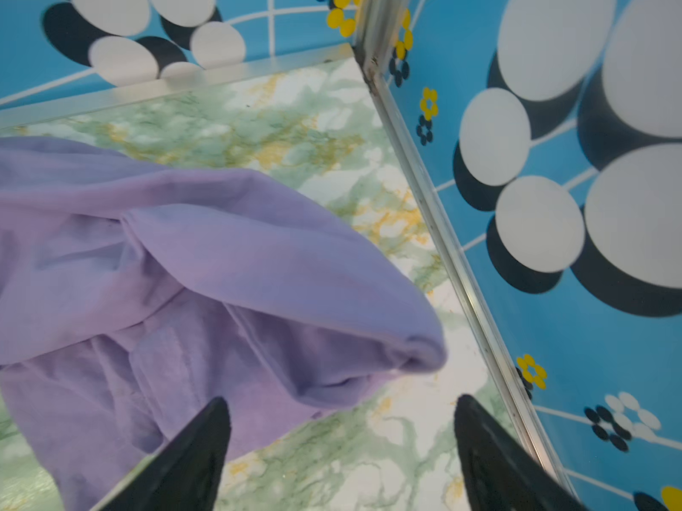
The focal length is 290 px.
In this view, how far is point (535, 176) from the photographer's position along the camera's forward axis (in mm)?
225

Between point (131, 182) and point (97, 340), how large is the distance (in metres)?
0.108

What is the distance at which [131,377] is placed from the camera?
19.3 centimetres

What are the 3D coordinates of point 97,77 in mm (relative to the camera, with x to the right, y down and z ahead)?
(-244, -167, 280)

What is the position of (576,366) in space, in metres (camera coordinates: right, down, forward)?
(0.196, 0.087, 0.243)

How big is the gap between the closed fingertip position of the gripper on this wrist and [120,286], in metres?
0.163

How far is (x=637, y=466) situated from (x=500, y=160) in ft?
0.803

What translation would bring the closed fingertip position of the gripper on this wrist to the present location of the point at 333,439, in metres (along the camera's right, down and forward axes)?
(-0.005, 0.089, 0.134)

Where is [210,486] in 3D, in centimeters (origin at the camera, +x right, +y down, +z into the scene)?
(-3.8, 6.2, 8.4)

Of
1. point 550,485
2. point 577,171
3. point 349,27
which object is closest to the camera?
point 550,485

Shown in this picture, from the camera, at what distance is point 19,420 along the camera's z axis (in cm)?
20.5

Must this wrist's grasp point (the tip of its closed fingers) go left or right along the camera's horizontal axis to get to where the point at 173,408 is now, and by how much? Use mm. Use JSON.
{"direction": "left", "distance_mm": 99}

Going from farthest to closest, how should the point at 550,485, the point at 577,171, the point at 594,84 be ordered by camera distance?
the point at 577,171 → the point at 594,84 → the point at 550,485

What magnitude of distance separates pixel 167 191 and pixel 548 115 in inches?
10.92

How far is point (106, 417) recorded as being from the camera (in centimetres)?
21.2

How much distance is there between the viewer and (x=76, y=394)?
0.213 m

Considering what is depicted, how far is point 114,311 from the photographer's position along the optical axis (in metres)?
0.187

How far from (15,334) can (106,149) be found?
156 millimetres

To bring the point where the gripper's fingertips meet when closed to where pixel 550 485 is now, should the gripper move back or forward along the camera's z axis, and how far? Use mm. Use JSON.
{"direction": "back", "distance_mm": 28}

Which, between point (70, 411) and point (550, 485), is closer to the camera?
point (550, 485)

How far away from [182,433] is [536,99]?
0.887 feet

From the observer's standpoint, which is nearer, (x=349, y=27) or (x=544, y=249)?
(x=544, y=249)

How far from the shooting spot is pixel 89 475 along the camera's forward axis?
20.4 centimetres

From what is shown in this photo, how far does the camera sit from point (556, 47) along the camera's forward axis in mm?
183

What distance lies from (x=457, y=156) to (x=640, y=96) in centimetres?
14.8

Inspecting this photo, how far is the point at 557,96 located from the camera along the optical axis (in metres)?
0.192

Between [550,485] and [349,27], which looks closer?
[550,485]
